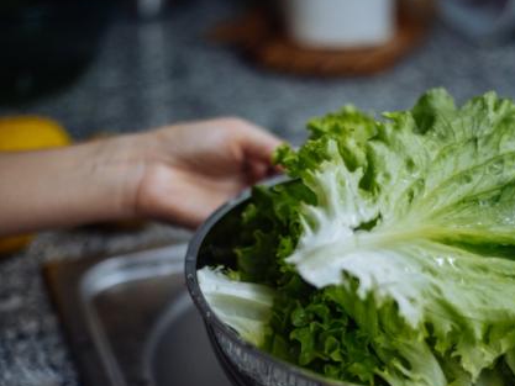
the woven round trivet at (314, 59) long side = 0.19 m
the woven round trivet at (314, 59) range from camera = 1.29 m
